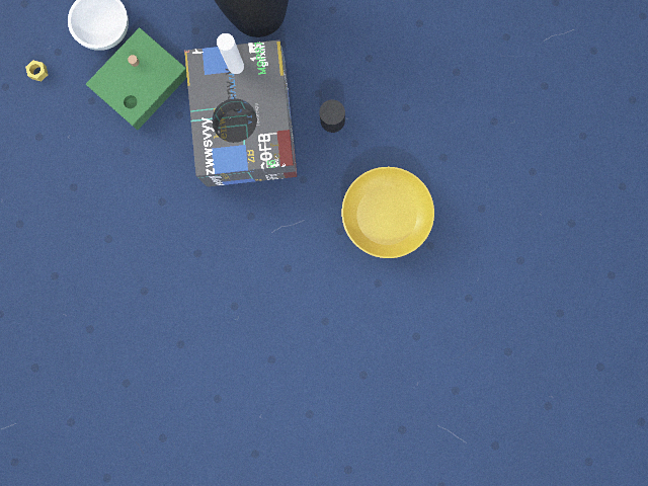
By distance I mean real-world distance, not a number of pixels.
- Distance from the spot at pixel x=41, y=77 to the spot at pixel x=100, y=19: 79 millimetres
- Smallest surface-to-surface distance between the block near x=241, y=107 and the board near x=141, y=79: 6 millimetres
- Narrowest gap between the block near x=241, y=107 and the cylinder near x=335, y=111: 27 millimetres
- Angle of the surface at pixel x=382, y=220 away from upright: 90°
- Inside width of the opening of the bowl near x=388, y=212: 80 millimetres
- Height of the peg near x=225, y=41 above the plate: 53 millimetres
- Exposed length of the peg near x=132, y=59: 7 millimetres
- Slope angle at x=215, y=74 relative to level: 0°
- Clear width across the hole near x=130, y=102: 13 millimetres
